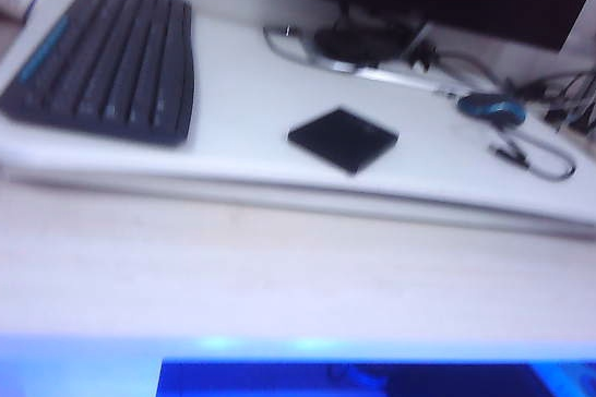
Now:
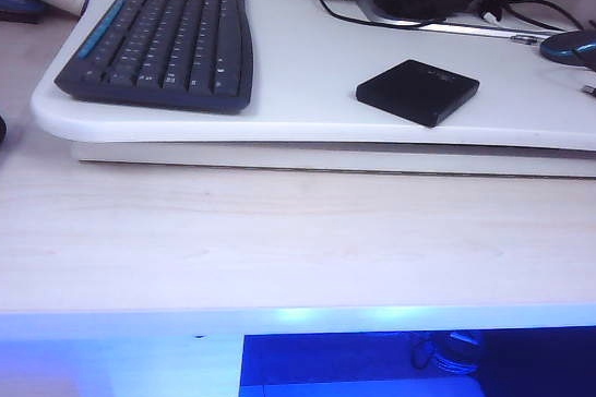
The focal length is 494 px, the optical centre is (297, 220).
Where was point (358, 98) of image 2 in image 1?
[289, 141]
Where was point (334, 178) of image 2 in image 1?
[262, 213]
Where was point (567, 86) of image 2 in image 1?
[476, 143]
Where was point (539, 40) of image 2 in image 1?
[458, 96]
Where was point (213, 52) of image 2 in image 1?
[155, 85]
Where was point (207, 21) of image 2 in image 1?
[153, 50]
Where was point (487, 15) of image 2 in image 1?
[416, 65]
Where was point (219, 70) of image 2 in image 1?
[160, 105]
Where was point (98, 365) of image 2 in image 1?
[12, 378]
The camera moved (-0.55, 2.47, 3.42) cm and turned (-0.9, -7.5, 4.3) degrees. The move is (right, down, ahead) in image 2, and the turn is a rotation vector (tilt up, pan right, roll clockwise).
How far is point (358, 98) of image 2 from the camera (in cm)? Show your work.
Same point in image 1: (289, 141)
Lens distortion: small
Without the rotation = (289, 141) rotated by (0.9, 7.5, -4.3) degrees = (348, 131)
Disparity in y = 131 - 98 = 33 px
Pixels from centre = 131 - 220 = -89 px
Depth = (focal length · move down - pixels from centre · move ahead) / disparity = (494 · 2.47 - (-89) · 3.42) / 33 = (1220.18 - (-304.38)) / 33 = 1524.56 / 33 = 46.2 cm
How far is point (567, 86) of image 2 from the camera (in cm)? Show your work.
Same point in image 1: (476, 143)
Lens distortion: small
Without the rotation = (476, 143) rotated by (0.9, 7.5, -4.3) degrees = (547, 114)
Disparity in y = 114 - 86 = 28 px
Pixels from centre = 114 - 220 = -106 px
Depth = (focal length · move down - pixels from centre · move ahead) / disparity = (494 · 2.47 - (-106) · 3.42) / 28 = (1220.18 - (-362.52)) / 28 = 1582.7 / 28 = 56.5 cm
